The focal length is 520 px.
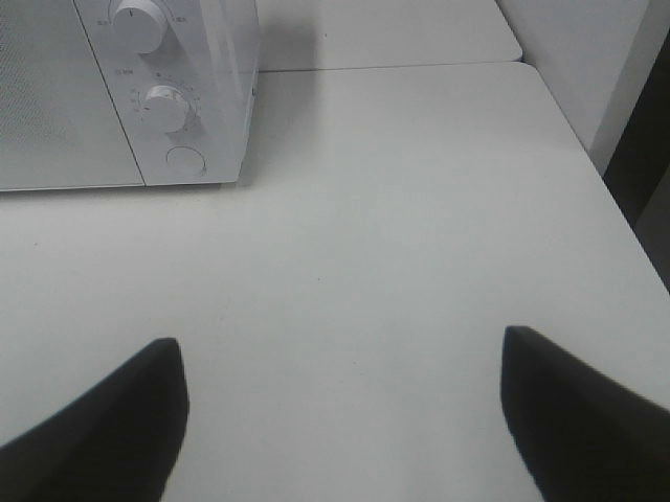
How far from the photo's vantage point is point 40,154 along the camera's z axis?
487 mm

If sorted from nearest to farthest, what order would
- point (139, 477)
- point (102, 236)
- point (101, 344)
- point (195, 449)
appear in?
point (139, 477), point (195, 449), point (101, 344), point (102, 236)

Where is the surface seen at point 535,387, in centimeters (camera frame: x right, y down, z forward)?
(3.9, 3.1, 10.4)

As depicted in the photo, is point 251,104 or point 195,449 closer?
point 195,449

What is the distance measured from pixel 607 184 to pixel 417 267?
0.263 meters

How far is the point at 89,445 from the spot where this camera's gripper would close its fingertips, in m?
0.061

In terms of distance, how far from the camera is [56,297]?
43.2 cm

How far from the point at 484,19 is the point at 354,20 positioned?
198mm

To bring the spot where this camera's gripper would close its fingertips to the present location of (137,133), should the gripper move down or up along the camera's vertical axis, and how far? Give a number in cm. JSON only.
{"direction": "up", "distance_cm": 12.0}

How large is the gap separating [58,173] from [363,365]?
34.5 cm

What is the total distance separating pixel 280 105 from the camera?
64.2 centimetres

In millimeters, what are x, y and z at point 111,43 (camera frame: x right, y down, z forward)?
(-176, -148, 414)

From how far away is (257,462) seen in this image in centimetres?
34.1

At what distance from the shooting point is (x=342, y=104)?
64.5cm

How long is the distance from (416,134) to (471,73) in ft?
0.524

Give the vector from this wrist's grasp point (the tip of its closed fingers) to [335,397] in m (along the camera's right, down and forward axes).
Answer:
(0.000, 0.086, 0.252)

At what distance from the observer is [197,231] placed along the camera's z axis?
19.24 inches

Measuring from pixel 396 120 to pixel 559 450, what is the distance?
554mm

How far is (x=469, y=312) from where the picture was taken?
0.426 meters

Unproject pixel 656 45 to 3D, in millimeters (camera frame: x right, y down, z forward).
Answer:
(278, -162, 458)

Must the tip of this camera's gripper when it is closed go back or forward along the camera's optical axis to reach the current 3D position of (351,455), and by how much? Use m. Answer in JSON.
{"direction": "forward", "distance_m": 0.223}

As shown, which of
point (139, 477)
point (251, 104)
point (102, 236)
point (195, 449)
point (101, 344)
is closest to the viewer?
point (139, 477)

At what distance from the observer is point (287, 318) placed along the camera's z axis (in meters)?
0.420

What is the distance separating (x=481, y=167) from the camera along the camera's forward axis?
0.559 meters

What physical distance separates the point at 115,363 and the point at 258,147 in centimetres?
28.1

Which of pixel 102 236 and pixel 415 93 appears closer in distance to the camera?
pixel 102 236

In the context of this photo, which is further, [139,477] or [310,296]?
[310,296]
